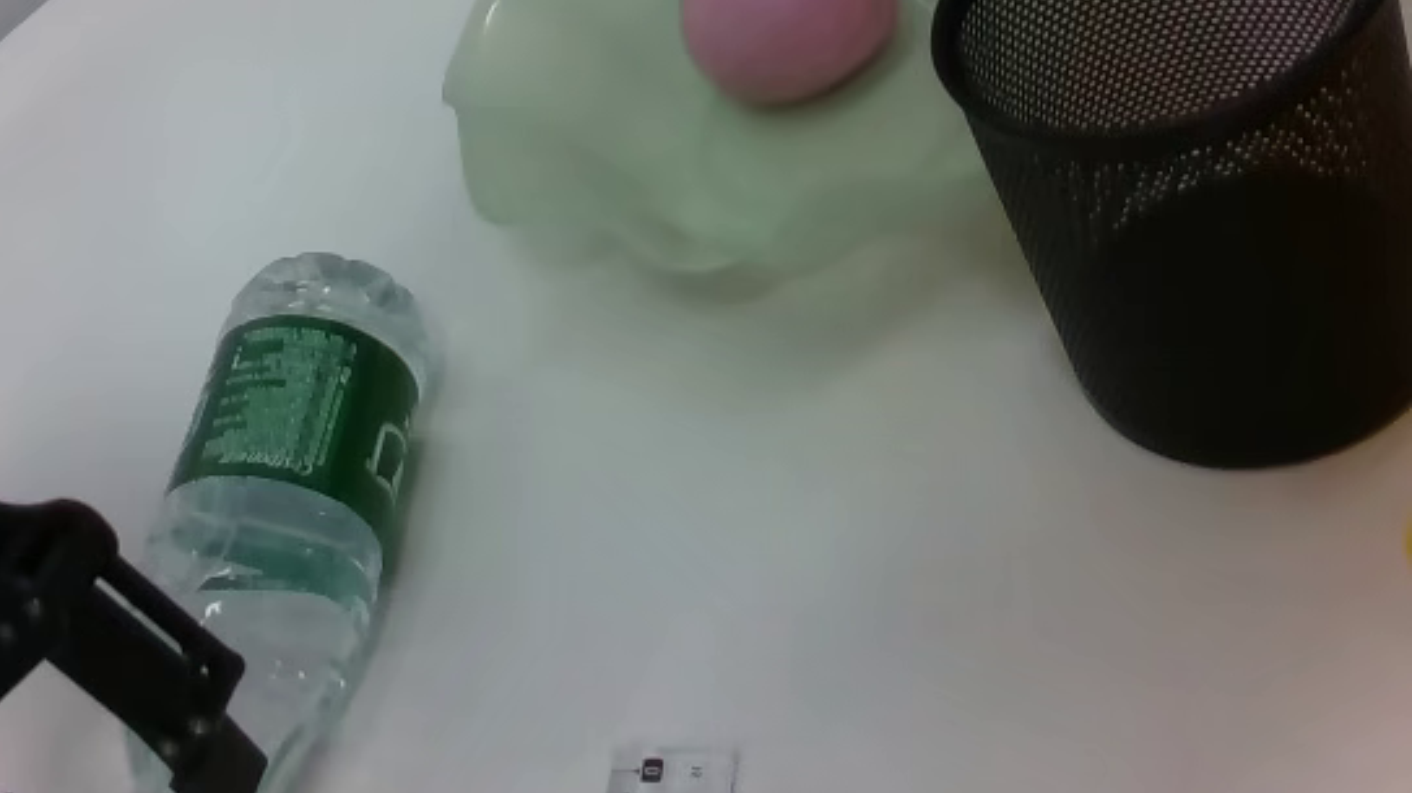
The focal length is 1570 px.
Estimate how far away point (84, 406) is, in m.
0.552
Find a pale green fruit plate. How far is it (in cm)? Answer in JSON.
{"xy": [594, 133], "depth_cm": 48.7}
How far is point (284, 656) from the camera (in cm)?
39.2
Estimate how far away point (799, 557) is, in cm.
37.1
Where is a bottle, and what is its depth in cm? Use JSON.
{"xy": [271, 542], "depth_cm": 39.2}
